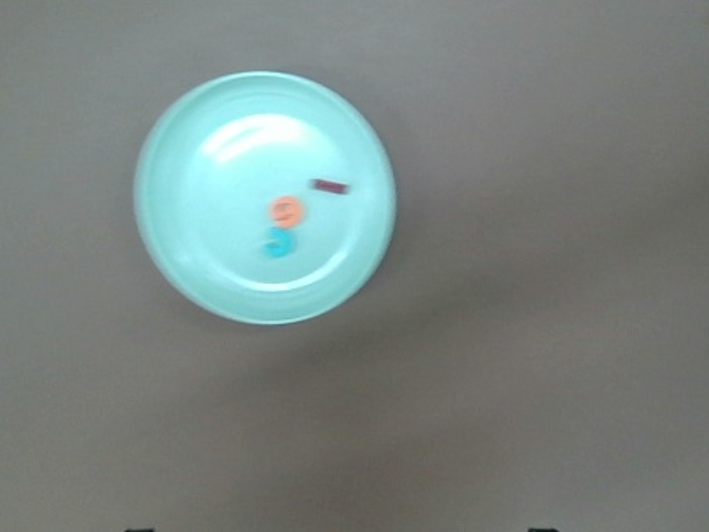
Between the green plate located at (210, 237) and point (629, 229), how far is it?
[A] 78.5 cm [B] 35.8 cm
[B] 35.8 cm
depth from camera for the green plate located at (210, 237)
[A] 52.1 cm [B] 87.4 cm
[A] 52.1 cm
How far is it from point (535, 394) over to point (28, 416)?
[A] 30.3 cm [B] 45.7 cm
[B] 45.7 cm
